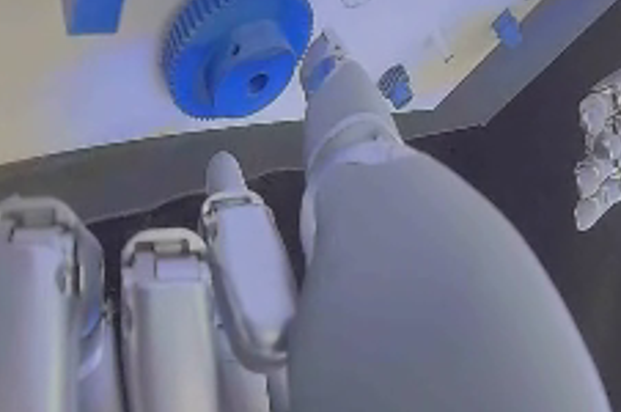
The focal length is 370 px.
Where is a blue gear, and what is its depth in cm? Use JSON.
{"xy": [234, 45], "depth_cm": 11.5}
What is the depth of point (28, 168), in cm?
12.7
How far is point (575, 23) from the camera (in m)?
0.488
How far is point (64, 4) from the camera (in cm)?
6.5
